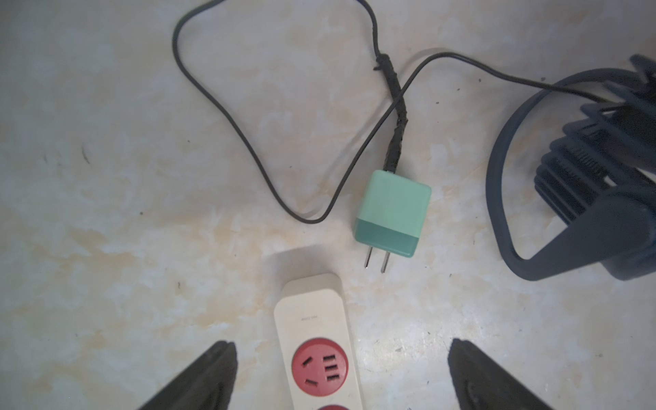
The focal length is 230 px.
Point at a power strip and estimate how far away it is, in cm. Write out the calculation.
Location: (311, 311)
Opposite edges: (282, 353), (350, 340)
Apparent size = √((350 − 282)² + (353 − 340)²) = 69 px
Actual size ≈ 4.5 cm
Distance from the camera = focal length × actual size ÷ apparent size = 230 × 4.5 ÷ 69 = 15.0 cm
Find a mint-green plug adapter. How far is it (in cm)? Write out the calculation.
Location: (397, 198)
Opposite edges: (358, 213), (420, 232)
Apparent size = √((420 − 358)² + (232 − 213)²) = 65 px
Actual size ≈ 4.0 cm
Distance from the camera = focal length × actual size ÷ apparent size = 230 × 4.0 ÷ 65 = 14.2 cm
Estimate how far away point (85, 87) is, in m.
0.155
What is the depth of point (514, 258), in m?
0.157
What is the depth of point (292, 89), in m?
0.158
